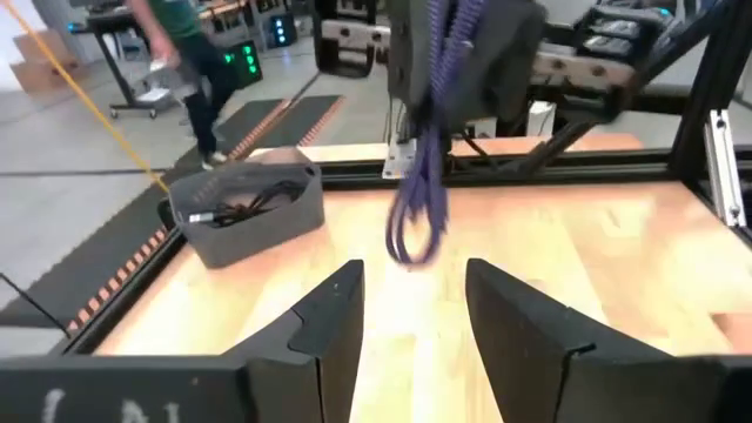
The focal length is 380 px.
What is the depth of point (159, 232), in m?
2.124
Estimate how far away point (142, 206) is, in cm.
239.8
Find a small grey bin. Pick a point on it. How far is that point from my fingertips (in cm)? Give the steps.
Where the fingertips would meet: pixel (414, 281), depth ≈ 11.0 cm
Small grey bin: pixel (233, 183), depth ≈ 57.4 cm
Ahead = object depth - fingertip depth = 57.4 - 11.0 = 46.4 cm
Right of the fingertips ≈ -23.1 cm
Down from the fingertips ≈ -6.6 cm
Distance = √(ahead² + right² + down²) = √(46.4² + (-23.1)² + (-6.6)²) = 52.3 cm
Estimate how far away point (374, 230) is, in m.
0.536
